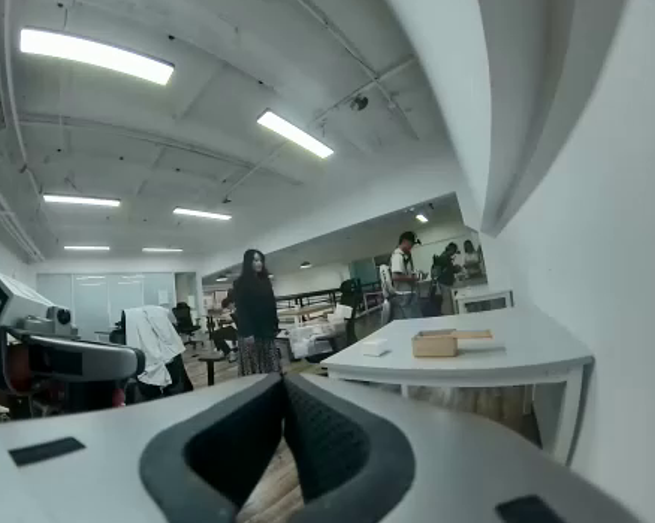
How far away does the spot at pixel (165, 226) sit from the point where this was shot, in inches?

Looks like 215.4 in.

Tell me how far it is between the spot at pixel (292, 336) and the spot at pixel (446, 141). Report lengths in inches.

I get 139.8 in.

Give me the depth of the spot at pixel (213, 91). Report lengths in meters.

Approximately 2.028 m.

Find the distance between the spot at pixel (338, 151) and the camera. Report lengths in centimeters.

The camera is 386.8 cm from the spot at pixel (338, 151).

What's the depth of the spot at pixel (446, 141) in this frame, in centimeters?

Roughly 315.8 cm from the viewpoint.

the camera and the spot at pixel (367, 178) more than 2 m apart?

yes

